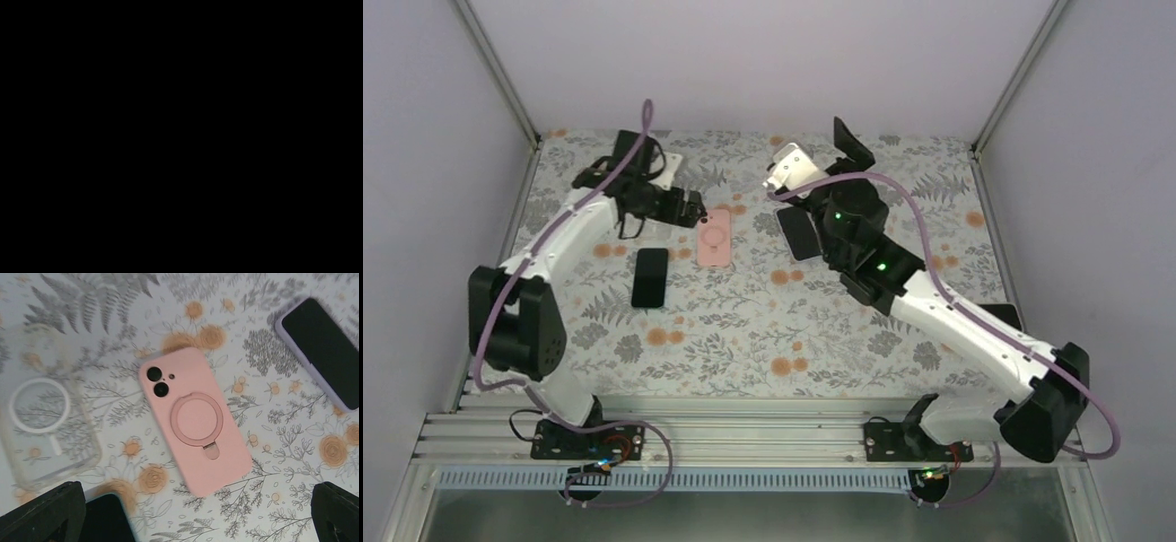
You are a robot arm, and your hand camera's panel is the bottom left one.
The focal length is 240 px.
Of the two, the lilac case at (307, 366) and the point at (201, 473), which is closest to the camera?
The point at (201, 473).

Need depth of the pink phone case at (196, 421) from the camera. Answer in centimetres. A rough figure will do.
25 cm.

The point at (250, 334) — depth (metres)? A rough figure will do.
0.29 m.

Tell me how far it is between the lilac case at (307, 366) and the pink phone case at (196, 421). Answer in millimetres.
161 mm.

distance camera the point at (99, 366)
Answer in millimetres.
261 mm.

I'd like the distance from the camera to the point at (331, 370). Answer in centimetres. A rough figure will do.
29 cm.

